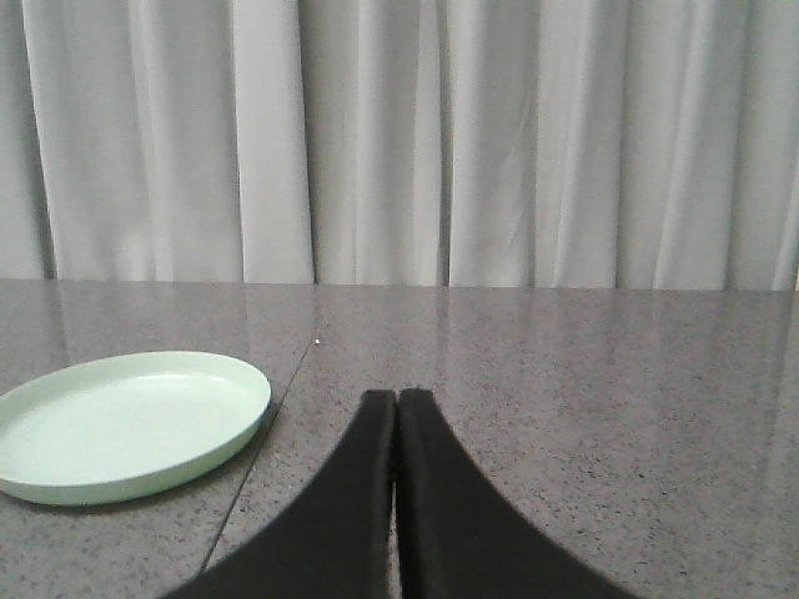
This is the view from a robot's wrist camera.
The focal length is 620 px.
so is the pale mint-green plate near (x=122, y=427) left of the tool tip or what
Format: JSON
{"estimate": true}
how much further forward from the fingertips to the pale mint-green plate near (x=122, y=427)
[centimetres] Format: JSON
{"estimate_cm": 26.3}
